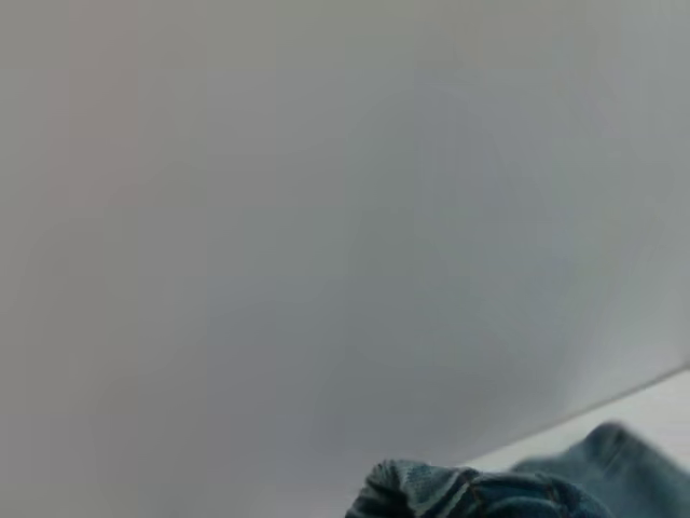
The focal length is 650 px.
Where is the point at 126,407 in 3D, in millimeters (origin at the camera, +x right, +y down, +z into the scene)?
(-96, 65, 302)

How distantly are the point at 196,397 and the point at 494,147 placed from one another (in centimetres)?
20.6

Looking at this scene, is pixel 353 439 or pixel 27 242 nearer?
pixel 27 242

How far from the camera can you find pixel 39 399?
0.27 meters

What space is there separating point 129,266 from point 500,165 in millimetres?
211

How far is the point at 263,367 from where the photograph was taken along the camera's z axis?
1.119ft

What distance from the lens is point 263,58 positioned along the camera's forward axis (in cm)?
27.0

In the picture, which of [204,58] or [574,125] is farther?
[574,125]

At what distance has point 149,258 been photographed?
27.6 cm

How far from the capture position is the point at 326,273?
336 millimetres

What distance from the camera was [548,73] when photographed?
0.36 meters

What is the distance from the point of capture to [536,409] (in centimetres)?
49.9

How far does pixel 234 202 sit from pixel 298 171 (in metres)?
0.03

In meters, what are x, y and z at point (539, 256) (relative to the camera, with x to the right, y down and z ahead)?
(0.131, -0.005, 0.427)

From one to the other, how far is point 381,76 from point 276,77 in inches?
2.13

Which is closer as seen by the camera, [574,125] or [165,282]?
[165,282]

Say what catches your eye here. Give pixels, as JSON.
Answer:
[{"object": "puckered waist", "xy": [474, 491]}]

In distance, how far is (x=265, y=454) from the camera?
37.1cm
